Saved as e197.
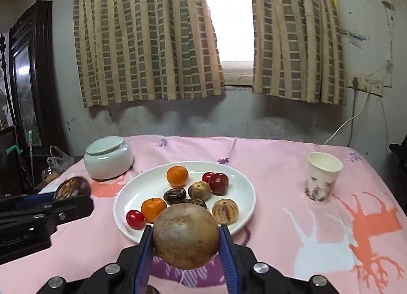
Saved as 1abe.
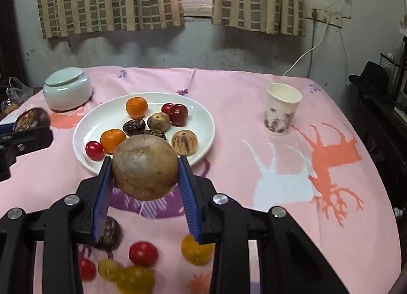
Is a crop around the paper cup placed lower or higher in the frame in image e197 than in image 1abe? lower
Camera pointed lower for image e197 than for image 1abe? no
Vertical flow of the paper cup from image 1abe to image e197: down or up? down
